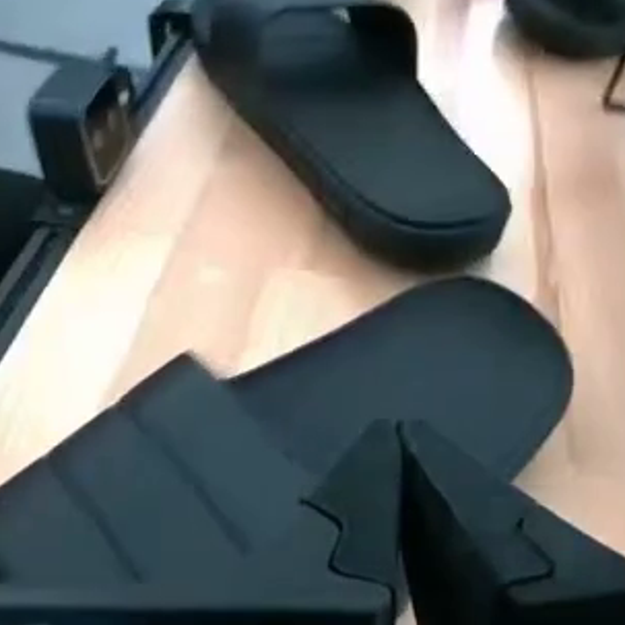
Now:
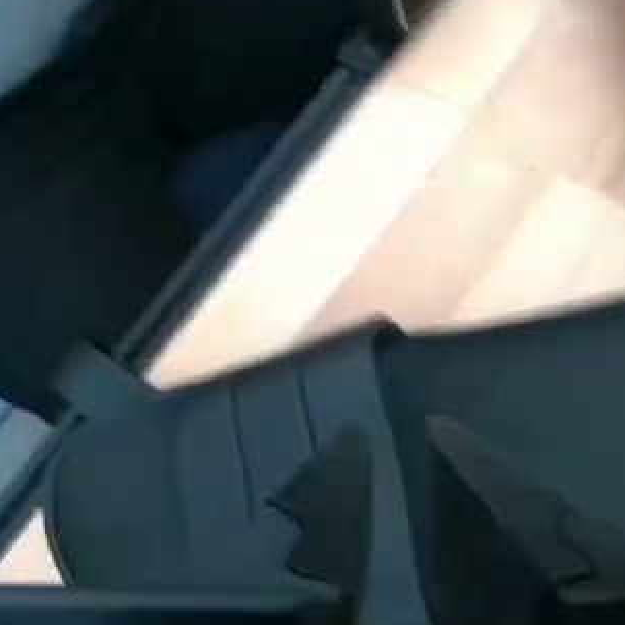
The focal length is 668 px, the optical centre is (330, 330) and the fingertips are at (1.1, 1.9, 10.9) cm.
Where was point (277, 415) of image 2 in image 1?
[125, 460]
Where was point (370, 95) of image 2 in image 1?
[83, 237]
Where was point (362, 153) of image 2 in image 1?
[88, 283]
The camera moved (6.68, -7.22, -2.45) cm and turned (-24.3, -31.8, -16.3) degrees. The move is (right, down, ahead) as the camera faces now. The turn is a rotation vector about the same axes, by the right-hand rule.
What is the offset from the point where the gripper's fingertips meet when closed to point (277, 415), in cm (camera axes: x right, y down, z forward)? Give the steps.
In image 1: (125, 460)
Lens distortion: small
Without the rotation = (125, 460) rotated by (24.3, 31.8, 16.3) degrees = (520, 160)
Shift in y = 160 - 415 = -255 px
Pixels from centre = 160 - 330 = -170 px
Depth = (focal length × move down - pixels from centre × move ahead) / shift = (668 × (-7.22) - (-170) × (-2.45)) / (-255) = (-4822.96 - 416.5) / (-255) = -5239.46 / (-255) = 20.5 cm
Right of the camera = (x - centre x) × depth / focal length = (277 - 330) × 20.5 / 668 = -1.6 cm
Down from the camera = (y - centre y) × depth / focal length = (415 - 330) × 20.5 / 668 = 2.6 cm
Offset = (right, down, depth) - fingertips = (-1.6, 2.6, 20.5) - (1.1, 1.9, 10.9) = (-2.7, 0.7, 9.6) cm
Would the fingertips close on that exact spot? no
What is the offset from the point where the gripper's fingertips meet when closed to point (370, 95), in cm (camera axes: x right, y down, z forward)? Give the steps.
In image 1: (83, 237)
Lens distortion: small
Without the rotation = (83, 237) rotated by (24.3, 31.8, 16.3) degrees = (546, -107)
Shift in y = -107 - 95 = -202 px
Pixels from centre = -107 - 330 = -437 px
Depth = (focal length × move down - pixels from centre × move ahead) / shift = (668 × (-7.22) - (-437) × (-2.45)) / (-202) = (-4822.96 - 1070.65) / (-202) = -5893.61 / (-202) = 29.2 cm
Right of the camera = (x - centre x) × depth / focal length = (370 - 330) × 29.2 / 668 = 1.7 cm
Down from the camera = (y - centre y) × depth / focal length = (95 - 330) × 29.2 / 668 = -10.3 cm
Offset = (right, down, depth) - fingertips = (1.7, -10.3, 29.2) - (1.1, 1.9, 10.9) = (0.6, -12.2, 18.3) cm
Would the fingertips close on that exact spot? no
